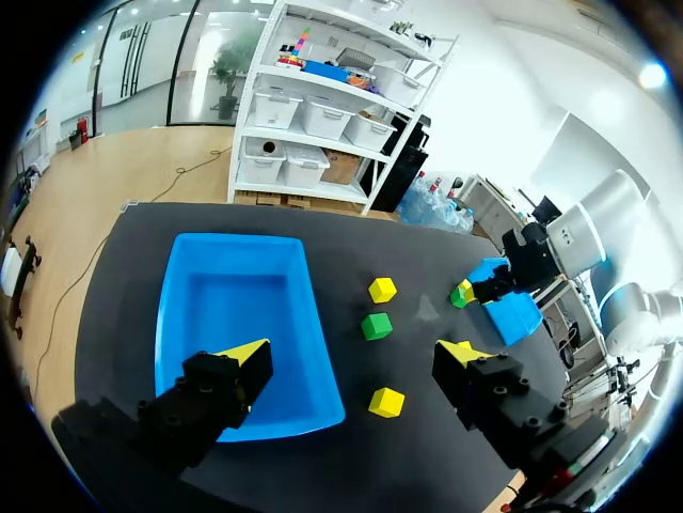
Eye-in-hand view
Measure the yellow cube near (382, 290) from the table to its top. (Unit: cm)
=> 3
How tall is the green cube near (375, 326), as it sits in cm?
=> 3
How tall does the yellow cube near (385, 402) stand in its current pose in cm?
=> 3
